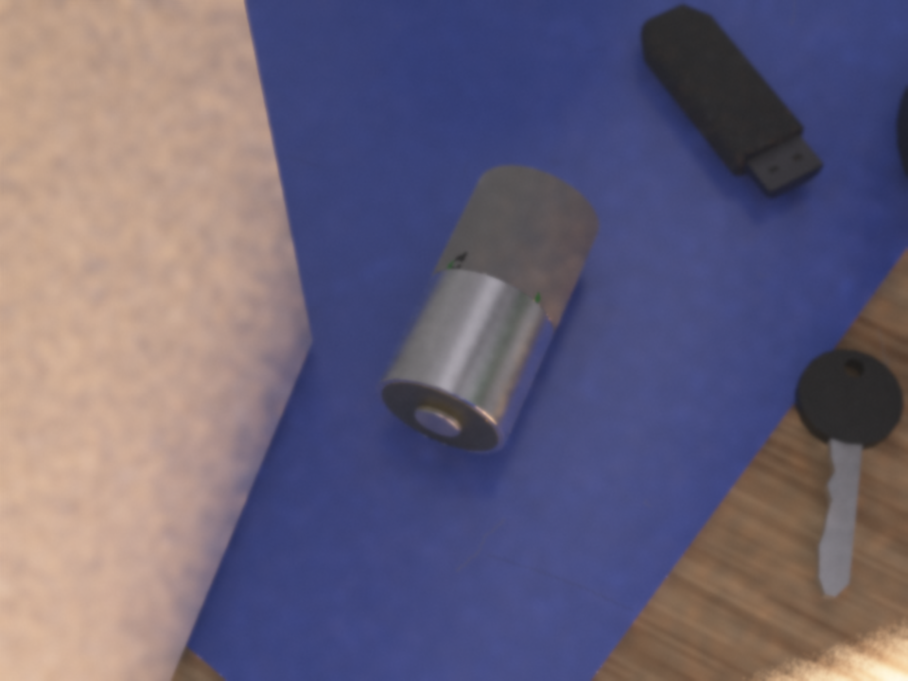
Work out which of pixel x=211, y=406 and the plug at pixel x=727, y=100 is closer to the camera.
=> pixel x=211, y=406
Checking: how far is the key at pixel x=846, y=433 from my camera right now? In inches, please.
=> 9.7 inches
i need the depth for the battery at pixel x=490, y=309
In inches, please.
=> 9.1 inches
